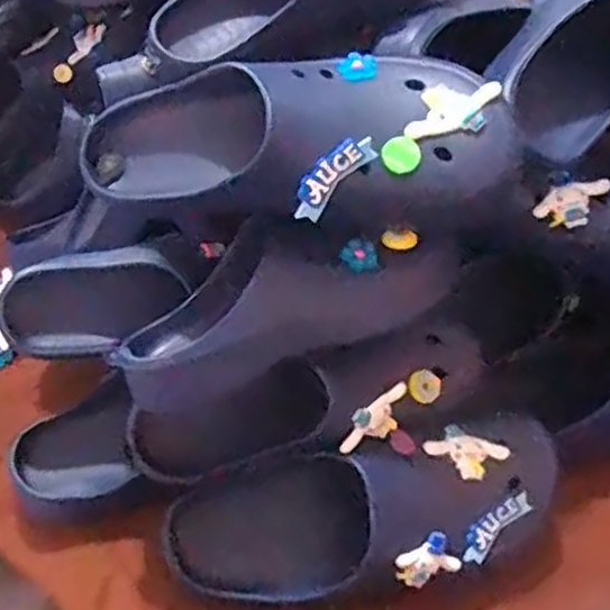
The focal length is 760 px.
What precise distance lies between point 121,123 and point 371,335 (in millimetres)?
244

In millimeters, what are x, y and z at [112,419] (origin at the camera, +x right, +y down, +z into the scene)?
(-172, 102, 669)

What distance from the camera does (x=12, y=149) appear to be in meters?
0.894

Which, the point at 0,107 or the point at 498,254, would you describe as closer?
the point at 498,254

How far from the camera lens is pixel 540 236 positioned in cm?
59.1

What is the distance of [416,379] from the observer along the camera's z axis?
58.1 cm

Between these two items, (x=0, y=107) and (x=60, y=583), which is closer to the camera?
(x=60, y=583)

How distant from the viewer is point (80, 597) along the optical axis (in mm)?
616

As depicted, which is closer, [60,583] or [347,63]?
[347,63]

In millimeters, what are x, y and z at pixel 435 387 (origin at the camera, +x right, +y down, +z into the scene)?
(95, 60, 588)

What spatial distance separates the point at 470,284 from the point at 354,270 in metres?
0.101

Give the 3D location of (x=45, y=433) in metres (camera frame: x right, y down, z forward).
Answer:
(-0.234, 0.116, 0.668)

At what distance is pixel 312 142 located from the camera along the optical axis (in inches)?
20.28

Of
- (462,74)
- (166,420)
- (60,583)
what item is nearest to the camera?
(462,74)

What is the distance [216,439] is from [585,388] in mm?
302

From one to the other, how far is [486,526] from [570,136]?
291mm

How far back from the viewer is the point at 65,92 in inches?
34.00

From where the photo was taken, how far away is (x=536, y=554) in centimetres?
64.4

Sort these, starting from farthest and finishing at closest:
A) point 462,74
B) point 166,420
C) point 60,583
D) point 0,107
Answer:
point 0,107
point 60,583
point 166,420
point 462,74

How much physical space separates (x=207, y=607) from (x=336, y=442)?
17.9 centimetres

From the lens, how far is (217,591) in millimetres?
603

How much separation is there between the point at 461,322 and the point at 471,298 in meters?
0.021

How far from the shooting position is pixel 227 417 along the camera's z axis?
1.838 feet
